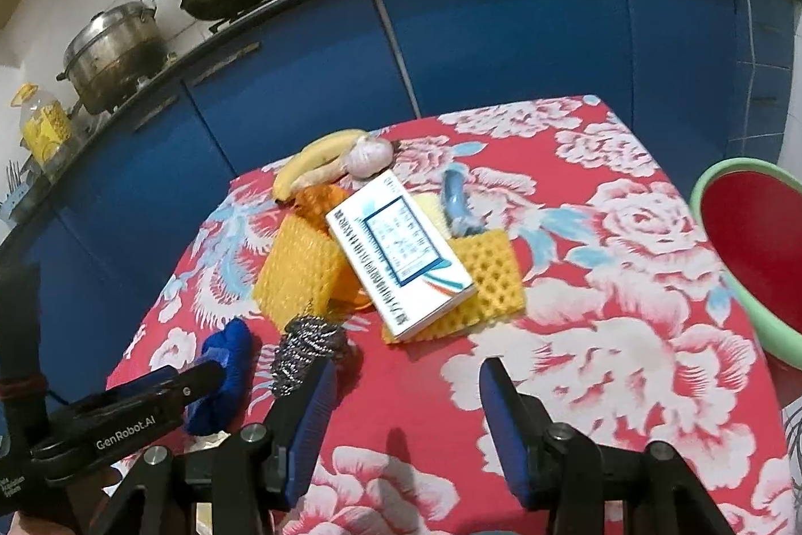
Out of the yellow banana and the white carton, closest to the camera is the white carton.
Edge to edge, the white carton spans 5.0 centimetres.
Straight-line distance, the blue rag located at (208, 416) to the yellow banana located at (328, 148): 33.3 centimetres.
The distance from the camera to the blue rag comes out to 19.0 centimetres.
